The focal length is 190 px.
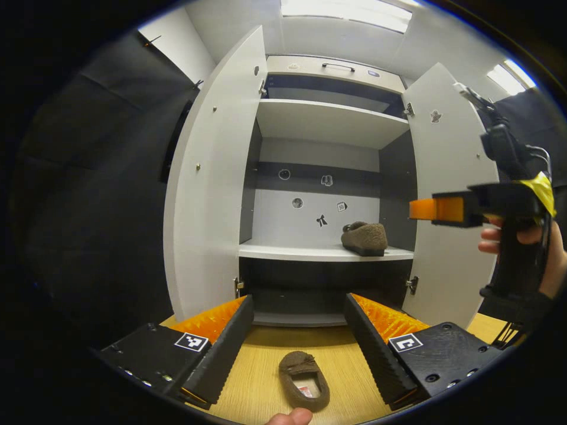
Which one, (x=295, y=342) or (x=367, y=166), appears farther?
(x=367, y=166)

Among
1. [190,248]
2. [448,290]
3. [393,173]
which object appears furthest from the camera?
[393,173]

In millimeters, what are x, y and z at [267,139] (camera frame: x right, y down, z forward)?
(-65, -312, 665)

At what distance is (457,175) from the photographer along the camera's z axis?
26.3cm

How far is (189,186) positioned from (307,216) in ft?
1.68

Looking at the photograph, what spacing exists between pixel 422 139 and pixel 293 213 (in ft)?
1.65

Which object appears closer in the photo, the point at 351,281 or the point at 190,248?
the point at 190,248

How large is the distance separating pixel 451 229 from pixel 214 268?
46.8cm

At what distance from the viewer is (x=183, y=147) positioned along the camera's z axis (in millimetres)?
173

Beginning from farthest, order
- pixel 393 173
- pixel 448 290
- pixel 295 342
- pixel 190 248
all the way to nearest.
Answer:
pixel 393 173
pixel 295 342
pixel 448 290
pixel 190 248

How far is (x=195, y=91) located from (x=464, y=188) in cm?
161.7

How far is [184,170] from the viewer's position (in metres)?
0.18

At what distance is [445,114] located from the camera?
0.856 ft

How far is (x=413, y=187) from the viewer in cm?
43.9

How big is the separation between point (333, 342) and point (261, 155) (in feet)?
2.43

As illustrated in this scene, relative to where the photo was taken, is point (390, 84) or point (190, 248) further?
point (390, 84)

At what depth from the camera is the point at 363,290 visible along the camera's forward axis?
0.59m

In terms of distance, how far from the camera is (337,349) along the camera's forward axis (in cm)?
36.0

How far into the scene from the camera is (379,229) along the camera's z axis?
14.04 inches

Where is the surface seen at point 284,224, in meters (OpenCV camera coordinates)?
(0.005, 0.047, 0.671)

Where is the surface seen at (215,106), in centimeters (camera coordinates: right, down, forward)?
(-9.9, -16.6, 21.3)

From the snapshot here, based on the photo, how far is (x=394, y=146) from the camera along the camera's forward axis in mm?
533

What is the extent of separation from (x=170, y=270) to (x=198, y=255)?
0.188ft
